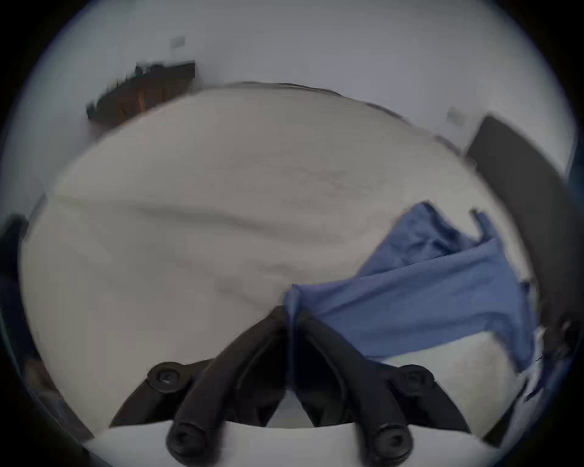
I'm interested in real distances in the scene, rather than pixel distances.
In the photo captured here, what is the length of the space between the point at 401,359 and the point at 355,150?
32.0 cm

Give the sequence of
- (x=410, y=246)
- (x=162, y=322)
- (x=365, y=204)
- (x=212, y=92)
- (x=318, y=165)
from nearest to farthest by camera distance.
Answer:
1. (x=162, y=322)
2. (x=410, y=246)
3. (x=365, y=204)
4. (x=318, y=165)
5. (x=212, y=92)

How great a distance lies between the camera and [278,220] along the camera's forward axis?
0.513 feet

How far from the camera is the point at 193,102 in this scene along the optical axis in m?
0.50

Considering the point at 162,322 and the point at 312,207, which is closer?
the point at 162,322

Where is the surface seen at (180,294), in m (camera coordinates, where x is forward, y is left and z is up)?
(0.102, 0.079, -0.043)

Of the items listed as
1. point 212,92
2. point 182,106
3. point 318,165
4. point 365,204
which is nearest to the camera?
point 365,204

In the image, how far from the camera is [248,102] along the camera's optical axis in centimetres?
46.1

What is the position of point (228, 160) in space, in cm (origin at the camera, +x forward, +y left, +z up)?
(21.1, 8.6, 10.0)

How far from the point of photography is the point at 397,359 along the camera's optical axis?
10.0 centimetres

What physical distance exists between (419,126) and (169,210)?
4.912 feet

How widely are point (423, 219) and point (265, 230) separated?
0.20 metres

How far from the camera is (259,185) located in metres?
0.18

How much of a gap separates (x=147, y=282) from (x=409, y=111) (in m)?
1.49

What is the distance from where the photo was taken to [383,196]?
20.9 cm

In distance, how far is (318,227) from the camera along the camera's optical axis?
15.8cm

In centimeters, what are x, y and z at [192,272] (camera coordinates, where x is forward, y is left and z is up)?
(11.4, 7.4, -2.9)

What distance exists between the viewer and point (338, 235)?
15.6cm

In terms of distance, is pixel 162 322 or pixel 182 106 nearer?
pixel 162 322

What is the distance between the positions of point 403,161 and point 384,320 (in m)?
0.35

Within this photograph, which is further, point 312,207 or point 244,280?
point 312,207

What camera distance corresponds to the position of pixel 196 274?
4.47 inches

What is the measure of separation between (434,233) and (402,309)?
118 mm
